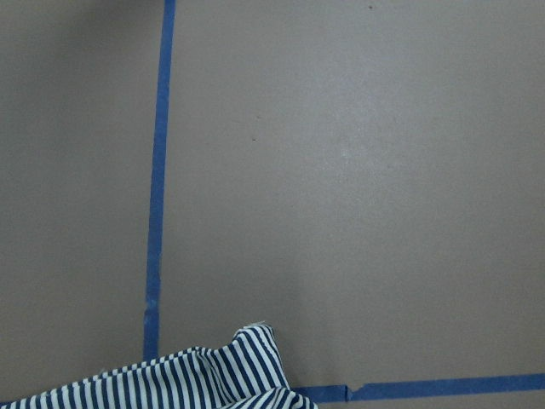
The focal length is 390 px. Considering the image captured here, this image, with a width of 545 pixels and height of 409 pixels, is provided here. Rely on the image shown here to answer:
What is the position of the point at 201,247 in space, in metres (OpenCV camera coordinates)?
(-0.052, 0.032, 0.285)

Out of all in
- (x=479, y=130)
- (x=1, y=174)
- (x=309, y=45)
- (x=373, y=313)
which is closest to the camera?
(x=373, y=313)

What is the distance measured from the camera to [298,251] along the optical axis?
0.286 m

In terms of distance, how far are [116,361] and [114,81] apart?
22.3cm

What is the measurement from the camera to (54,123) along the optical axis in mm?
318

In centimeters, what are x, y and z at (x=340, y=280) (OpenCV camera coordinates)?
(4.7, 5.5, 27.9)

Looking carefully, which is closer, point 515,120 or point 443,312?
point 443,312

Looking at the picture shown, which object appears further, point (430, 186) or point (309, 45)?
point (309, 45)

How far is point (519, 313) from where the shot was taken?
0.898ft

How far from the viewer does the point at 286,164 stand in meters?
0.310

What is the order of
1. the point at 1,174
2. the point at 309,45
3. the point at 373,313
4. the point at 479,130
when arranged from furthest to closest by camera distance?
1. the point at 309,45
2. the point at 479,130
3. the point at 1,174
4. the point at 373,313

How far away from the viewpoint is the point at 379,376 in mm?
258

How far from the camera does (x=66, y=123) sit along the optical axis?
318 millimetres

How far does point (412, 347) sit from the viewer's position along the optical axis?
10.42 inches

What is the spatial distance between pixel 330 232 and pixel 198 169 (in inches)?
4.41

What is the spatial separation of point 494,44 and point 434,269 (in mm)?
223

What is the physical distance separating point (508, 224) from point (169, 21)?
13.06 inches

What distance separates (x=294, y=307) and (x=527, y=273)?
0.561 ft

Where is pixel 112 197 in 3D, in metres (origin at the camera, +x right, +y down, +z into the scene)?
(-0.121, -0.004, 0.297)

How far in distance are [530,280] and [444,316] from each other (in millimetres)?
70

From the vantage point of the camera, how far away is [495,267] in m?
0.285

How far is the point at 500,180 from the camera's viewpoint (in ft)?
1.016
